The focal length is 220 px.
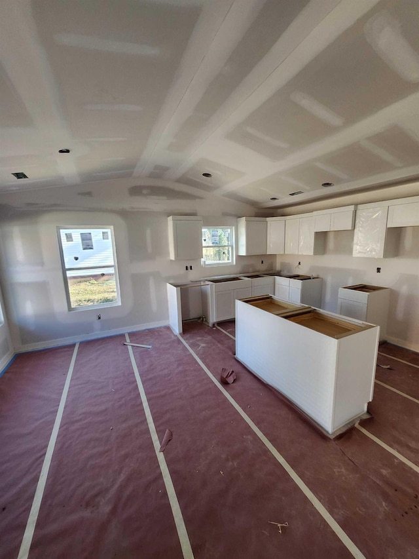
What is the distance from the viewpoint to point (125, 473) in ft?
6.04

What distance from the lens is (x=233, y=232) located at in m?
5.62

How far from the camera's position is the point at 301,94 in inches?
75.0

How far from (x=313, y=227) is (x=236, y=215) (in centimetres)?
180

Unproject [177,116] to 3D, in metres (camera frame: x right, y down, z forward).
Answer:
(-0.33, -1.63, 2.25)

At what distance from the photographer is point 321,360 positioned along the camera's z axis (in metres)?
2.07

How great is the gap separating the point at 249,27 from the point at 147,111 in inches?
42.8

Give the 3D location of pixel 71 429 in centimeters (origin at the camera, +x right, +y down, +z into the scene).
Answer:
(-142, 154, 230)

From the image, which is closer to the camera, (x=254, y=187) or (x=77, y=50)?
(x=77, y=50)

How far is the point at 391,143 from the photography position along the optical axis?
2.43m

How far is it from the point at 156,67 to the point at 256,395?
10.5 feet

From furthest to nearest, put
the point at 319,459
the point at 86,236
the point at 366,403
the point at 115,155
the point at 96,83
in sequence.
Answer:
the point at 86,236
the point at 115,155
the point at 366,403
the point at 319,459
the point at 96,83

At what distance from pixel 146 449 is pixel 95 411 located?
0.87 m

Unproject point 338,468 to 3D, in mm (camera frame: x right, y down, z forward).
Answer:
(1036, 1524, 1805)

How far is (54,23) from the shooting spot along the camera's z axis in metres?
1.12

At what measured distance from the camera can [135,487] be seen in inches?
67.9

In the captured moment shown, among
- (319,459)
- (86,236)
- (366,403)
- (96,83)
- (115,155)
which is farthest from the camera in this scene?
(86,236)

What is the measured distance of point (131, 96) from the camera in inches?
71.0

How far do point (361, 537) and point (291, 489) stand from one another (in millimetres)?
433

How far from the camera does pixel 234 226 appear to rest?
5.58m

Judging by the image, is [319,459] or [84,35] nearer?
[84,35]

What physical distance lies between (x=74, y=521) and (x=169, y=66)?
3.19 m

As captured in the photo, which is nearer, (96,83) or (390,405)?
(96,83)
